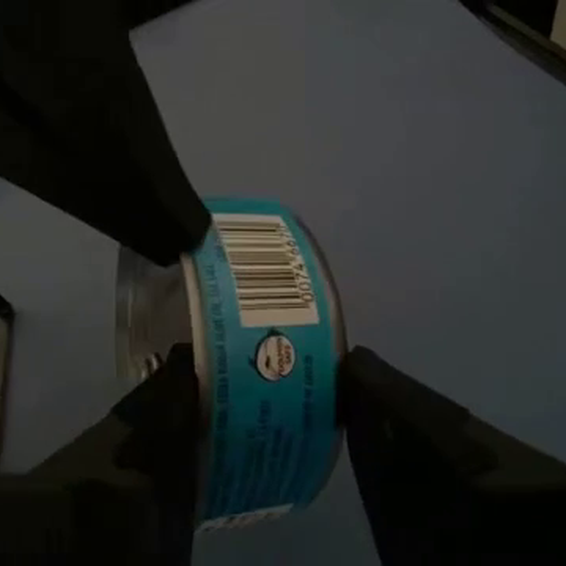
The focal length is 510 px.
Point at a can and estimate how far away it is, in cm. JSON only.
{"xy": [246, 301], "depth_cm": 9.4}
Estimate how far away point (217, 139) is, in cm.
32.4
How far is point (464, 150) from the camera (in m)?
0.25
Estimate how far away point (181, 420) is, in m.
0.08
